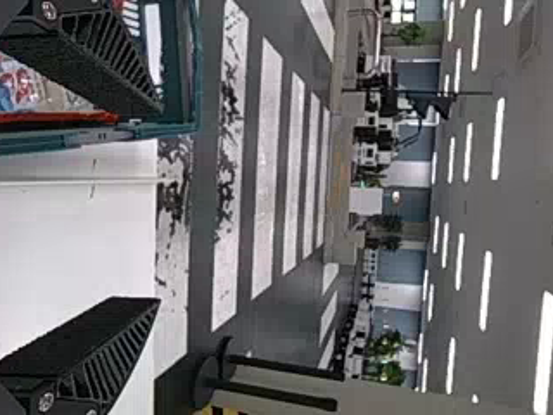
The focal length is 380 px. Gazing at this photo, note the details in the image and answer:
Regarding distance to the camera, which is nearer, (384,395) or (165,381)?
(165,381)

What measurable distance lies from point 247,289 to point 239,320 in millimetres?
271

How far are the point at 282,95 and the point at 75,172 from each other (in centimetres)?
342.7

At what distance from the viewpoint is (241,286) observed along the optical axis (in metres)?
3.039

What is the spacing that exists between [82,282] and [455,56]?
1211.7 cm

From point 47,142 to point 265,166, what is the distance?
3.143 metres

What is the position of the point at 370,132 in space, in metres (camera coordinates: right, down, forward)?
(2.293, -1.832, 9.009)

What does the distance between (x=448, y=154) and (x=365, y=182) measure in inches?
125.58

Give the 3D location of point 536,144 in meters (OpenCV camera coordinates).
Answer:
(2.988, -0.727, 4.146)

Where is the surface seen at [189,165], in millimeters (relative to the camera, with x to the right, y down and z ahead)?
(-494, -242, 2156)

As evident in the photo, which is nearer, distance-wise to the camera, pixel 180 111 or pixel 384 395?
pixel 180 111

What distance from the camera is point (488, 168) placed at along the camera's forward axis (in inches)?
245.80

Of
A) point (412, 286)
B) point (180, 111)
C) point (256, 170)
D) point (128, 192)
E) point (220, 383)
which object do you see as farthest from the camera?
point (412, 286)

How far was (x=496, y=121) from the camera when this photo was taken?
576.8 centimetres

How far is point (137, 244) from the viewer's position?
600 mm

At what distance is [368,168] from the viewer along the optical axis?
10165 millimetres

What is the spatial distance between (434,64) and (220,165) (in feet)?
45.815

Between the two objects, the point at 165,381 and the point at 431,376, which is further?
the point at 431,376

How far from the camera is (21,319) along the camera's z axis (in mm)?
421

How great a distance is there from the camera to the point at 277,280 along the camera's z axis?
3.983 metres

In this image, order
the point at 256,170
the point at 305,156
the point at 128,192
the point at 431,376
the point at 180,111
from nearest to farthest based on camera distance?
the point at 180,111 < the point at 128,192 < the point at 256,170 < the point at 305,156 < the point at 431,376

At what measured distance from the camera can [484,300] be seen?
5747 millimetres

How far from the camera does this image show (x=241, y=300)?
10.034ft
